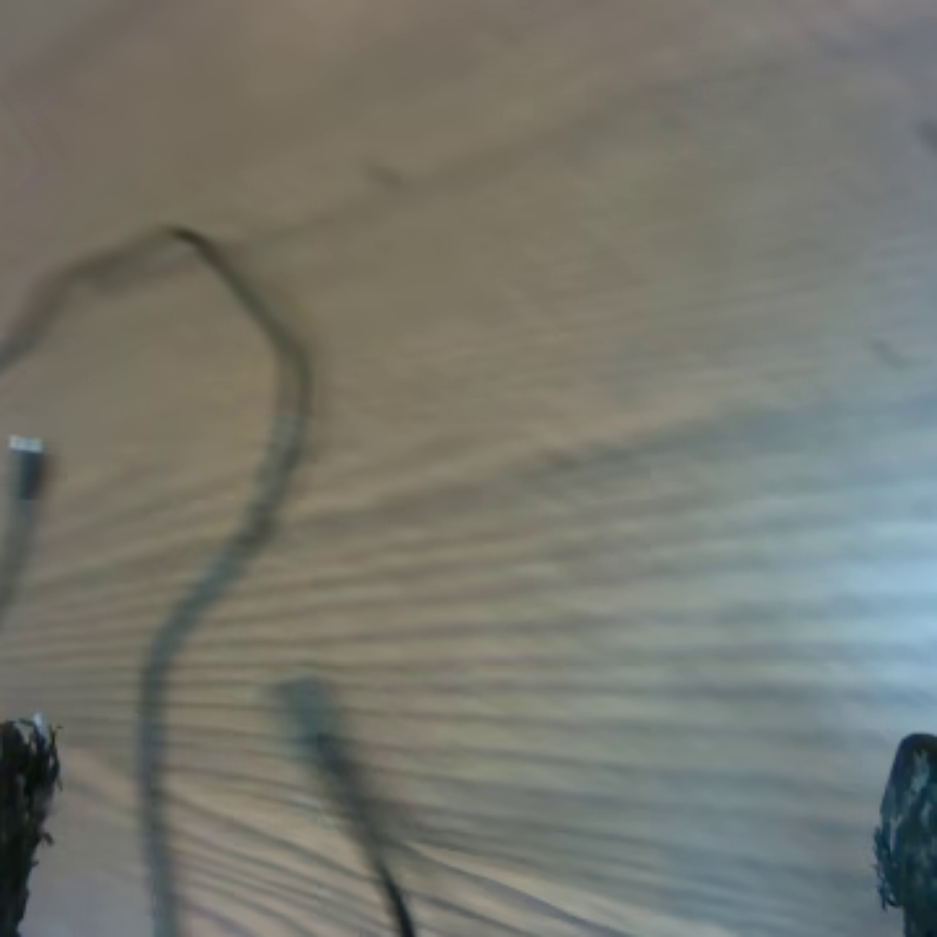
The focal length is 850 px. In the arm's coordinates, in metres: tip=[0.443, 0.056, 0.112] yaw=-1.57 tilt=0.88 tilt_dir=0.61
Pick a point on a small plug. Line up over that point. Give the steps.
Small plug: at (24, 443)
Going straight down, the gripper lands at: (775, 730)
Error right in the picture ≈ -0.366 m
Error up in the picture ≈ 0.126 m
Picture right, in the arm's axes = (cos(yaw), sin(yaw)) = (cos(-1.57), sin(-1.57)) = (0.001, -1.000)
Picture up, in the arm's axes = (-sin(yaw), cos(yaw)) = (1.000, 0.001)
Move = error right × picture right + error up × picture up = -0.366 × (0.001, -1.000) + 0.126 × (1.000, 0.001) = (0.126, 0.366) m
Target = tip + move = (0.443, 0.056) + (0.126, 0.366) = (0.569, 0.422) m
Length of the move = √(0.126² + 0.366²) = 0.387 m
Lined up to begin with (within 0.02 m)? 0.387 ≥ 0.02, so no
